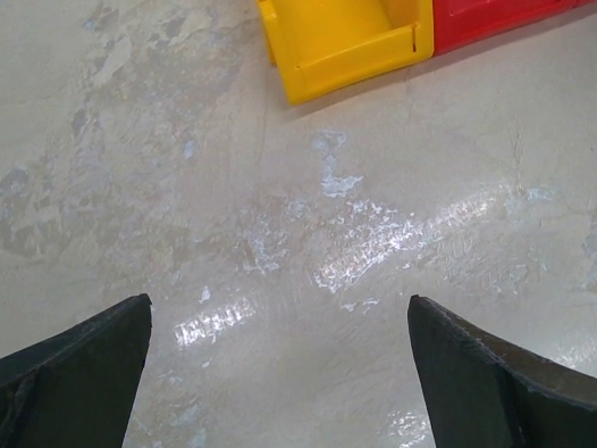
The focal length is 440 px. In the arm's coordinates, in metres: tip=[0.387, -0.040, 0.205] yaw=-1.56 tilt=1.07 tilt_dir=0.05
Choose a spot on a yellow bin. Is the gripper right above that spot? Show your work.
Yellow bin: pixel (346, 18)
Going straight down, the gripper lands at: (301, 320)
Offset right in the image ≈ 0.038 m
Offset up in the image ≈ 0.256 m
Image right, in the arm's axes = (cos(yaw), sin(yaw)) = (cos(-1.56), sin(-1.56)) = (0.011, -1.000)
Image up, in the arm's axes = (-sin(yaw), cos(yaw)) = (1.000, 0.011)
Move = offset right × image right + offset up × image up = 0.038 × (0.011, -1.000) + 0.256 × (1.000, 0.011) = (0.256, -0.035) m
Target = tip + move = (0.387, -0.040) + (0.256, -0.035) = (0.643, -0.075) m
Distance to move = √(0.256² + (-0.035)²) = 0.258 m
Lined up (within 0.02 m)? 0.258 ≥ 0.02, so no
